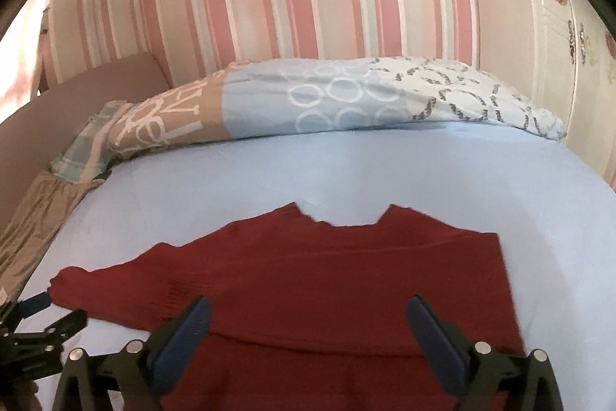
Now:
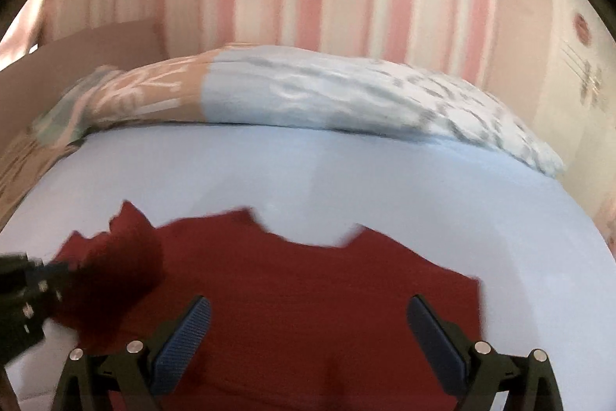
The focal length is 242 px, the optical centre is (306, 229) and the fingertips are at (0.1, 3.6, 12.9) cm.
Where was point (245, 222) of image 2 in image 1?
[294, 216]
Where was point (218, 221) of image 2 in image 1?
[268, 219]
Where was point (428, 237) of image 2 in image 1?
[450, 207]
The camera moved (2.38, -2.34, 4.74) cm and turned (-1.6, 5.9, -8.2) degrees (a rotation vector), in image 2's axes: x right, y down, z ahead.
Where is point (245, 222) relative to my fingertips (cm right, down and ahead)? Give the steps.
Match in image 1: (294, 216)
Lens distortion: small
Corrected for the turn = (294, 216) rotated by (1.6, -5.9, 8.2) degrees = (271, 206)
Parallax in x = 271 − 245 = 26 px
Pixels from centre = 271 − 306 = -35 px
Depth = (focal length × move right − pixels from centre × move ahead) / parallax = (242 × 2.38 − (-35) × 4.74) / 26 = (575.96 − (-165.9)) / 26 = 741.86 / 26 = 28.5 cm
Right of the camera = (x − centre x) × depth / focal length = (245 − 306) × 28.5 / 242 = -7.2 cm
Down from the camera = (y − centre y) × depth / focal length = (222 − 229) × 28.5 / 242 = -0.8 cm
Offset = (right, down, depth) − fingertips = (-7.2, -0.8, 28.5) − (0.1, 3.6, 12.9) = (-7.3, -4.4, 15.6) cm
Would closing now pinch that exact spot? no
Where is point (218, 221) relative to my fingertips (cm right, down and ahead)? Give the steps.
Match in image 1: (268, 219)
Lens distortion: too large to triangulate
Estimated depth ≈ 27.6 cm
Right of the camera ≈ -10.6 cm
Down from the camera ≈ -0.9 cm
Offset = (right, down, depth) − fingertips = (-10.6, -0.9, 27.6) − (0.1, 3.6, 12.9) = (-10.7, -4.5, 14.7) cm
Would closing now pinch that exact spot? no
